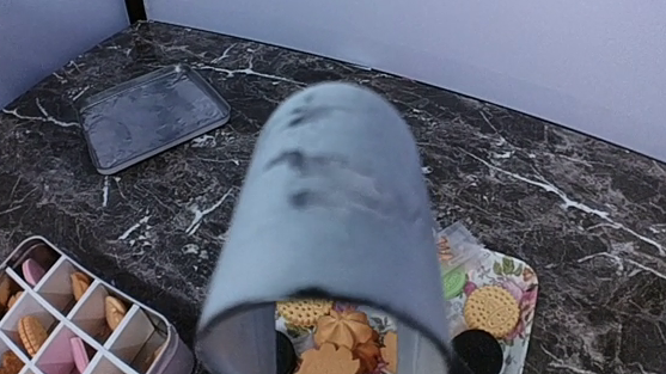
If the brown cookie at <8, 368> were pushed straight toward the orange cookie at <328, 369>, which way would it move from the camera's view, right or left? right
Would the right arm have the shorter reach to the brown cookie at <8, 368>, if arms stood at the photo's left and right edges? no
